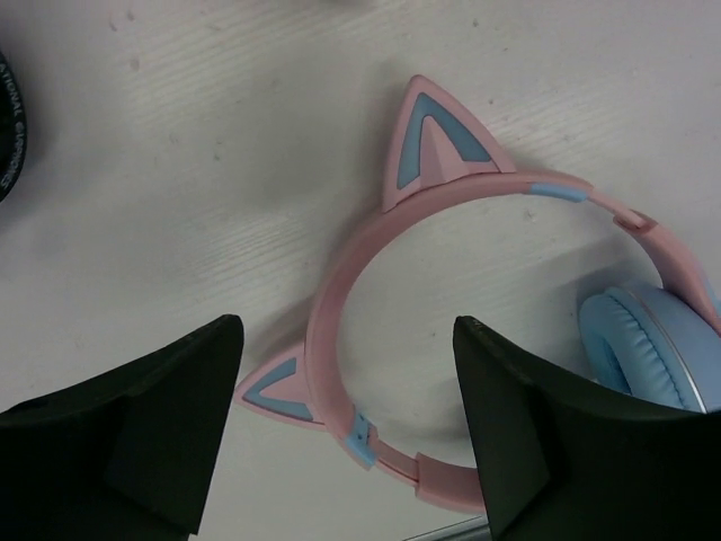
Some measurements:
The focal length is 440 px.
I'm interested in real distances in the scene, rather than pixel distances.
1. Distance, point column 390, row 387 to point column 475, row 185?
13.2 centimetres.
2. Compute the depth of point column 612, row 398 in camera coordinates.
7.7 centimetres.
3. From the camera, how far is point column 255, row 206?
20.0 centimetres.
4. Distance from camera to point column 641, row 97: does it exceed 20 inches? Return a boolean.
False
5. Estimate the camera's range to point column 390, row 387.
25.3 centimetres.
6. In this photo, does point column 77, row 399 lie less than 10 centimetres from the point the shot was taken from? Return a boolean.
True
